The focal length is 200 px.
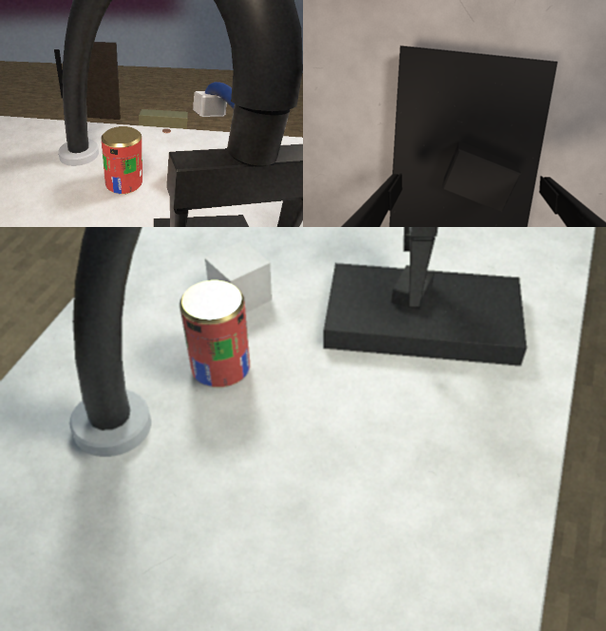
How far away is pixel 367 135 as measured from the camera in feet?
0.74

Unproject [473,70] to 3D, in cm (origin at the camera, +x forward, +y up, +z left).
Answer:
(17.5, 3.9, -1.6)

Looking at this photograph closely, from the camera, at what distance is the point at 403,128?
0.617 ft

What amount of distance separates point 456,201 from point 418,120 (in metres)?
0.09

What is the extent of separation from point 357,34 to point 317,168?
0.16 m

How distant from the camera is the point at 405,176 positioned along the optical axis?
196 mm

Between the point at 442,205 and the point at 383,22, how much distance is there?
7.70 inches

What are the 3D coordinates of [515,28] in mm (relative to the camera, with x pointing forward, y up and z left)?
(198, 86, -61)

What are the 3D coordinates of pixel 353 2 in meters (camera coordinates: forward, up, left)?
(0.202, 0.114, 0.103)

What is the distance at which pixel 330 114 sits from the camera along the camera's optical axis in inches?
8.81

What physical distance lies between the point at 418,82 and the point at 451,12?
82 mm

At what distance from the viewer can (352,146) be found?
9.02 inches

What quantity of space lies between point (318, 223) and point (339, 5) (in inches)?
10.13

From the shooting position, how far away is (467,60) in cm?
17.4

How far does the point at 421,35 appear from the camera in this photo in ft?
0.67

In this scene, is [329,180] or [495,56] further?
[329,180]

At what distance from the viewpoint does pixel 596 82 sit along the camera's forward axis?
8.01 inches

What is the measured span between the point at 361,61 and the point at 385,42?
3.3 cm

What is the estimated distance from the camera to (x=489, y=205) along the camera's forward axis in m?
0.17
